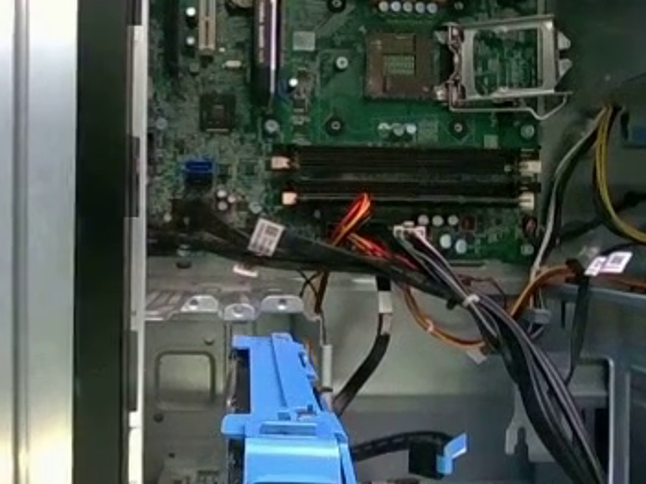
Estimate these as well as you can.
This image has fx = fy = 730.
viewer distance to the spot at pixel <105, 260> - 27.3 centimetres
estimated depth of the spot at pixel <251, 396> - 16.9 centimetres
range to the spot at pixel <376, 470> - 46.5 centimetres
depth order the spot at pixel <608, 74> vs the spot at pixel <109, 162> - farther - the spot at pixel <608, 74>
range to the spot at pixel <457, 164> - 44.8 centimetres
